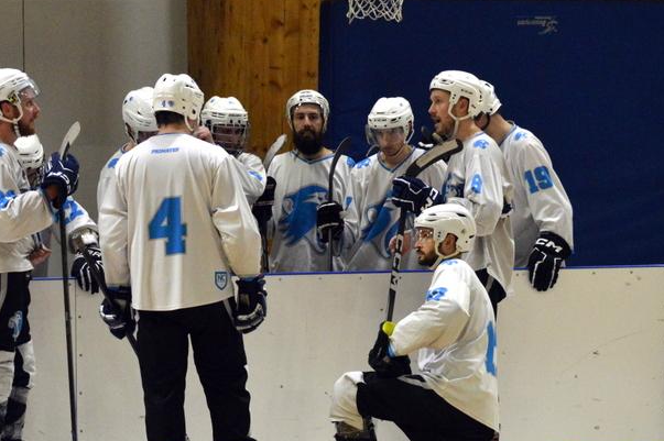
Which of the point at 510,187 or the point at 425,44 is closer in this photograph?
the point at 510,187

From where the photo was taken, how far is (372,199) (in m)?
14.8

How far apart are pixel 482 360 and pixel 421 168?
2308 millimetres

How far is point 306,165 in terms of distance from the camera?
1530 centimetres

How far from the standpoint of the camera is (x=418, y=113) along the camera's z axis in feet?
66.7

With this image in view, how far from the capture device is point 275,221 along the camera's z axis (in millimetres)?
15304

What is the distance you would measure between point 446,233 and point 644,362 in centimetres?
272

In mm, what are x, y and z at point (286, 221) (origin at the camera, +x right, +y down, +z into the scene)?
(-217, 5, 15211)

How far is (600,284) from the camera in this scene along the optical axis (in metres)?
13.8

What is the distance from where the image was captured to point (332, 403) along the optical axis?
11.7 m

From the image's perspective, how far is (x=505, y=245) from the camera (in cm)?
1326

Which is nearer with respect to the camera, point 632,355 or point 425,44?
point 632,355

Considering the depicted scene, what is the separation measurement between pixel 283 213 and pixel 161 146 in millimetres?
3634

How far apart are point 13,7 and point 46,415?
25.3 feet

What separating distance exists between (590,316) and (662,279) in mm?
393

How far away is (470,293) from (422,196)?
2001mm

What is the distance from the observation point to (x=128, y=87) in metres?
20.3

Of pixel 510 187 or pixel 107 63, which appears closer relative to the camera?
pixel 510 187

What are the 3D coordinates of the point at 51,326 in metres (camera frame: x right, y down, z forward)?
(-1.14, 0.43, 12.81)

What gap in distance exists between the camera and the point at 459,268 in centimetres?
1124

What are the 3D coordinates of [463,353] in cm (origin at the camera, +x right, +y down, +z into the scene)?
(46, 47, 1123)
